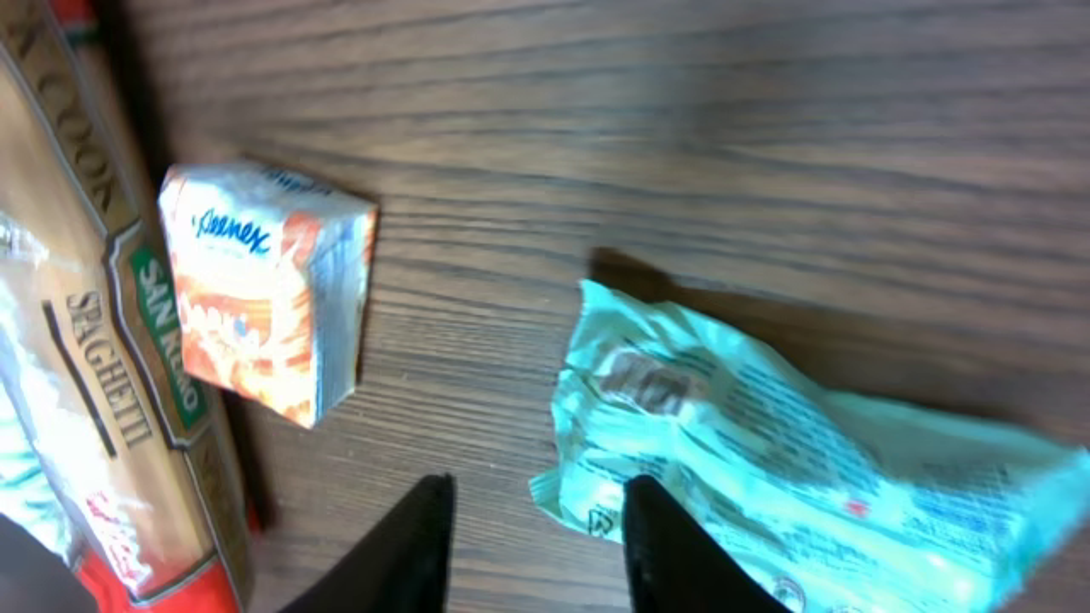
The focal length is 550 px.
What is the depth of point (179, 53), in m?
0.162
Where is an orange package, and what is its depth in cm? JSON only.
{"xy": [269, 235], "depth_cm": 14.5}
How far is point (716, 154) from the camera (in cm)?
13.6
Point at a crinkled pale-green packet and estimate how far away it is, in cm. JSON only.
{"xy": [883, 504], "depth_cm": 12.9}
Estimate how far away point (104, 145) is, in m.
0.153
